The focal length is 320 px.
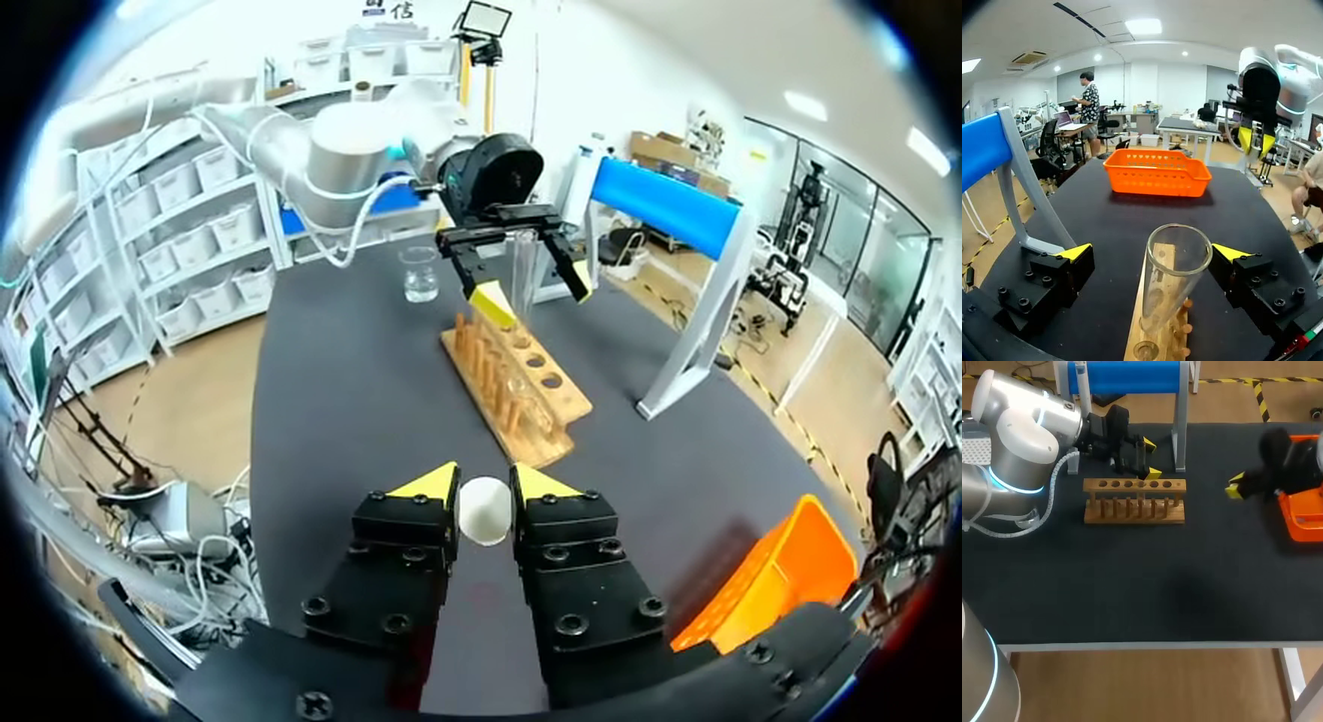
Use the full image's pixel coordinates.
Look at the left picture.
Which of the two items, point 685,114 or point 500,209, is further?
point 685,114

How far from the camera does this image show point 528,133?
2.205 metres

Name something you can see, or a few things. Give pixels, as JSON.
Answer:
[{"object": "white stopper", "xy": [484, 511]}]

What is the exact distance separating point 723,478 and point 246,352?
213.7cm

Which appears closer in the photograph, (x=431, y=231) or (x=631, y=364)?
(x=631, y=364)

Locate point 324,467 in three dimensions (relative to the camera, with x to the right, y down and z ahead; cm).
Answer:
(-18.2, 12.9, 30.3)

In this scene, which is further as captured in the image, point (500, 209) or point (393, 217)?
point (393, 217)

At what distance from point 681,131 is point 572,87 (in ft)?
6.150

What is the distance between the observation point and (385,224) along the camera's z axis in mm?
2090

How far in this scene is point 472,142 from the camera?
287mm

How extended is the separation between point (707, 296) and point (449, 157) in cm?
30.9

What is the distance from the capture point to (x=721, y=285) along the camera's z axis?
26.1cm

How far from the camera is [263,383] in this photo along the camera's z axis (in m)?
0.388

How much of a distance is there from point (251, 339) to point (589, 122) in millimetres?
3291

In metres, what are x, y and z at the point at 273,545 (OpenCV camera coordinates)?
(-0.220, 0.199, 0.223)

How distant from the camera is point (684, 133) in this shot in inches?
107.93

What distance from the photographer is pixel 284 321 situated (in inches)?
19.73

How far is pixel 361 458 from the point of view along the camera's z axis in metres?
0.318
